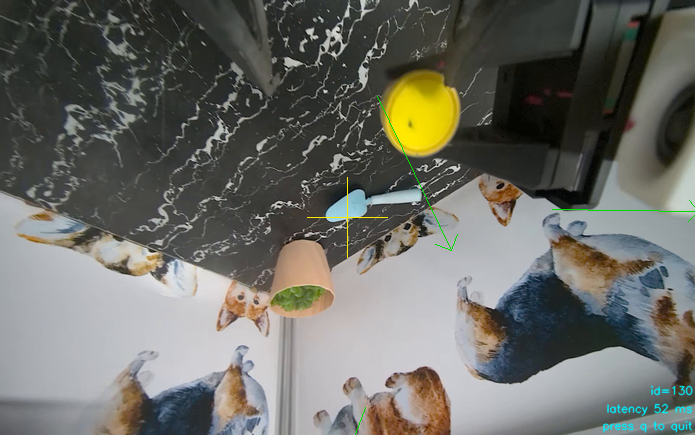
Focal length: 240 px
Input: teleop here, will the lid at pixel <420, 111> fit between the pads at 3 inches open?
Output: Yes
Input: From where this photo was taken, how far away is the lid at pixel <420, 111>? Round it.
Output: The lid at pixel <420, 111> is at a depth of 4 inches.
